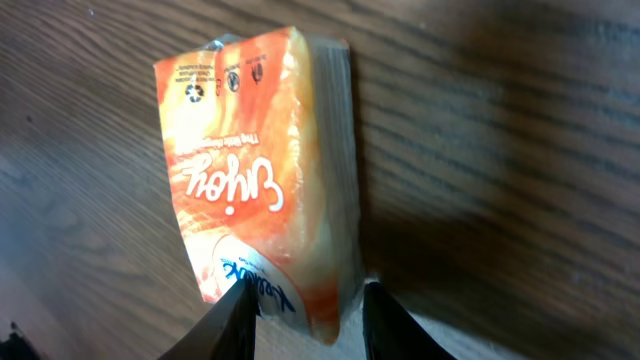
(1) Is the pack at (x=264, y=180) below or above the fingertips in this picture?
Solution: The pack at (x=264, y=180) appears above the fingertips in the picture.
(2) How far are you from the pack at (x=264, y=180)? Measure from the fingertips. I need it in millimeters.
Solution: My estimate: 42 mm.
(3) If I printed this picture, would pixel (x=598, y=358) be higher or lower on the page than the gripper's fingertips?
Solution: Pixel (x=598, y=358) is lower in the picture.
